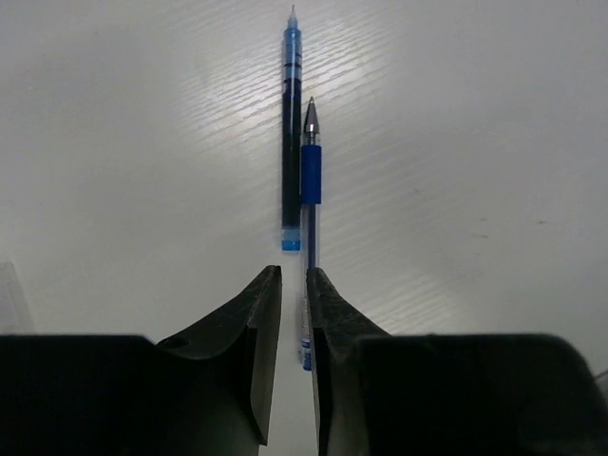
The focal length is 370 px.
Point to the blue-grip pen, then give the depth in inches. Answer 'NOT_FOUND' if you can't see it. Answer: (311, 190), 7.2 inches
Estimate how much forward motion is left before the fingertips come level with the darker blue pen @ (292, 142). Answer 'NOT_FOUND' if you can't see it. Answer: 2.7 inches
